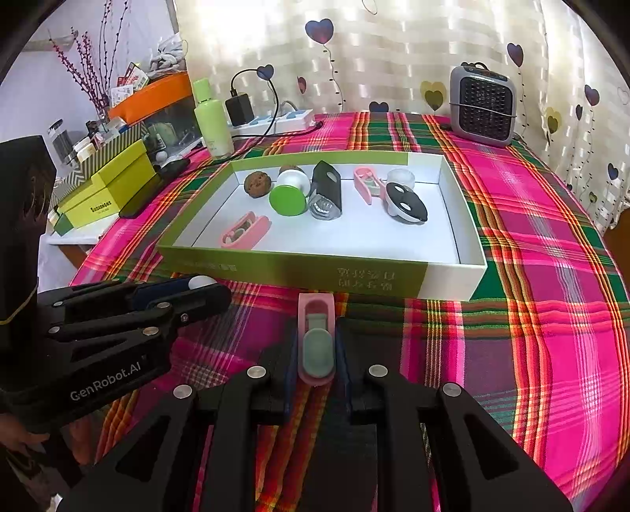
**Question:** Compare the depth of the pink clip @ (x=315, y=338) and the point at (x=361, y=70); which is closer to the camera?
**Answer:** The pink clip @ (x=315, y=338) is closer to the camera.

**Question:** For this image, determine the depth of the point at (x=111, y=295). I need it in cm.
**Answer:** 11.2 cm from the camera.

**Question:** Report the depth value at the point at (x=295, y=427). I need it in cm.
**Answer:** The point at (x=295, y=427) sits about 10.7 cm away.

